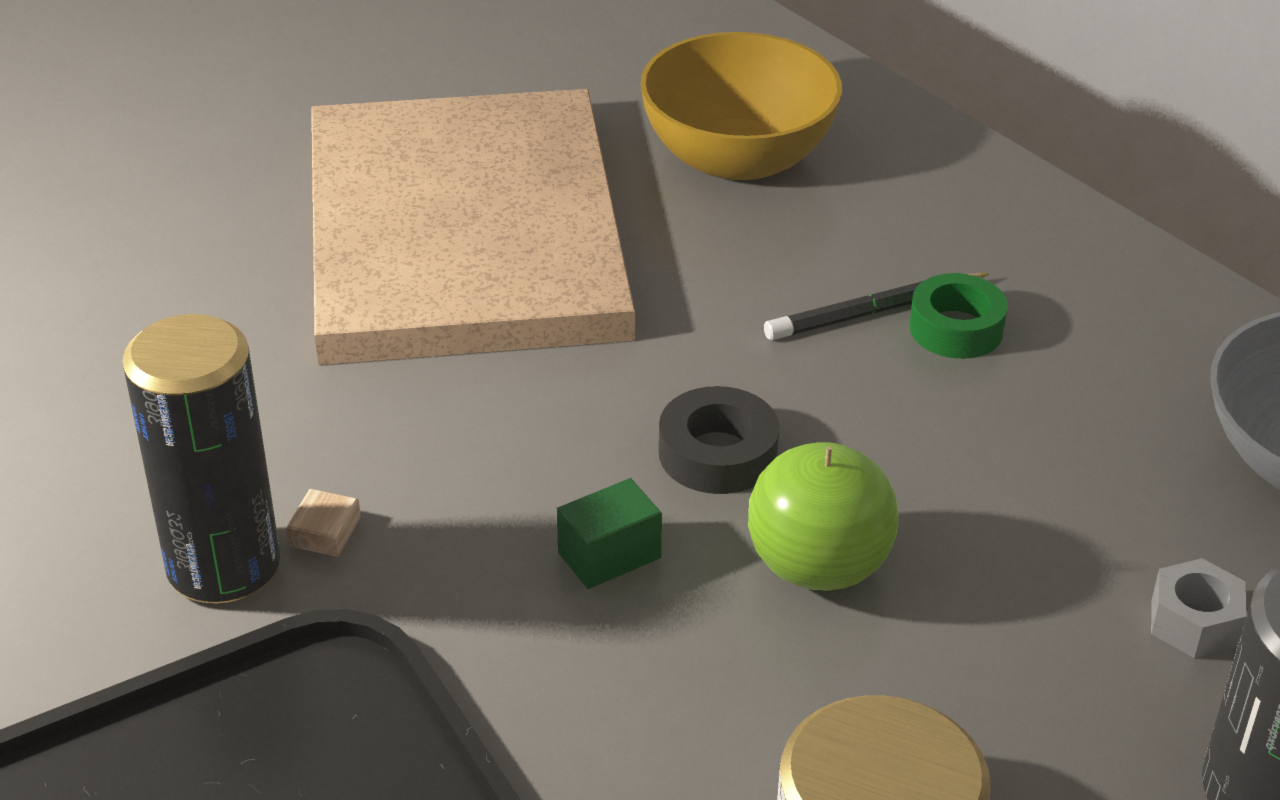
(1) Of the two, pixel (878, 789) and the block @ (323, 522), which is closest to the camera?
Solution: pixel (878, 789)
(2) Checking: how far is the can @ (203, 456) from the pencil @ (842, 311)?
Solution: 376 mm
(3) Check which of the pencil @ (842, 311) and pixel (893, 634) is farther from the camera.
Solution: the pencil @ (842, 311)
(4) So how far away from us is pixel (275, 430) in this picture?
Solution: 1022 mm
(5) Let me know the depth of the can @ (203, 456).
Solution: 867 mm
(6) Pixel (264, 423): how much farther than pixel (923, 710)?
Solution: 188 mm
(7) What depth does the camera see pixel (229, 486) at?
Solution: 883 mm
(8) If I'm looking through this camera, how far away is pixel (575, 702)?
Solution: 886 mm
